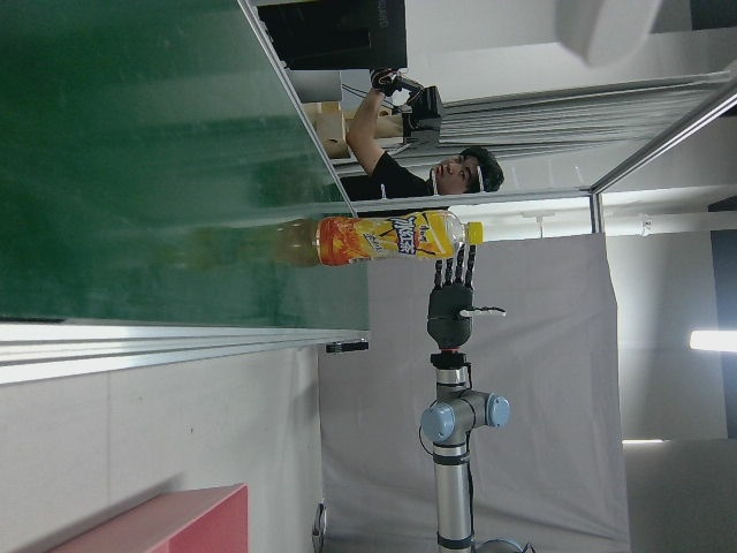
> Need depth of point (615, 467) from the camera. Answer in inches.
approx. 63.9 inches
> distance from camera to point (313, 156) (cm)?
approx. 71.1 centimetres
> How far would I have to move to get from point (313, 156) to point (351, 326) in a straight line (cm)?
approx. 43.0 centimetres
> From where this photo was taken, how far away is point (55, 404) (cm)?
approx. 48.5 centimetres
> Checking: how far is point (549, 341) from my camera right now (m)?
approx. 1.668 metres
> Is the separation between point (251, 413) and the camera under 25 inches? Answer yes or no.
no
